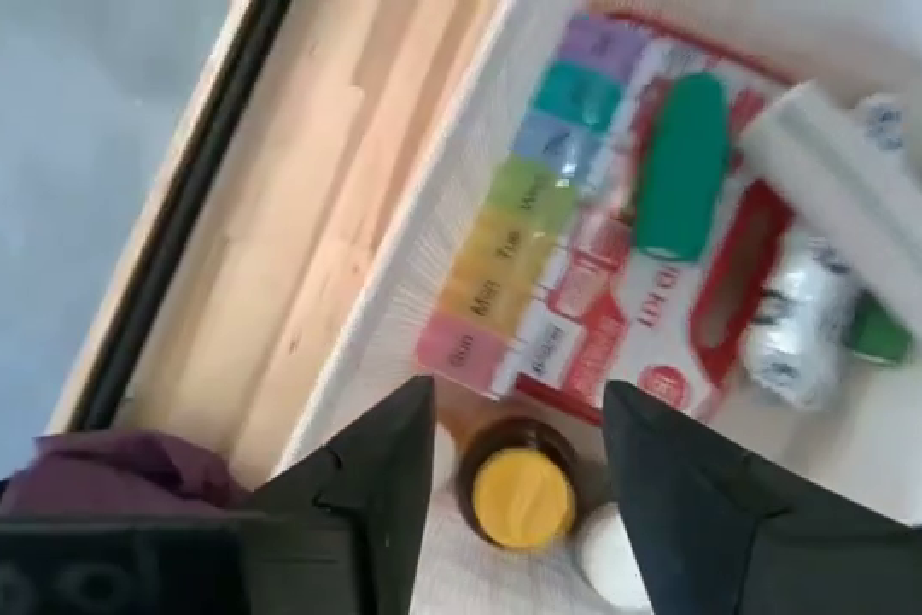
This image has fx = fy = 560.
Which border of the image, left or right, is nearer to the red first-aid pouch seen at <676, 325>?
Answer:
right
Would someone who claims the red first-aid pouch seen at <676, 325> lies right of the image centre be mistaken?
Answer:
no
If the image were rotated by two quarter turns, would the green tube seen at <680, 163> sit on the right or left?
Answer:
left
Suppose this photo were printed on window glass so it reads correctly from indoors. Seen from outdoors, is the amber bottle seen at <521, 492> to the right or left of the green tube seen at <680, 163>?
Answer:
right
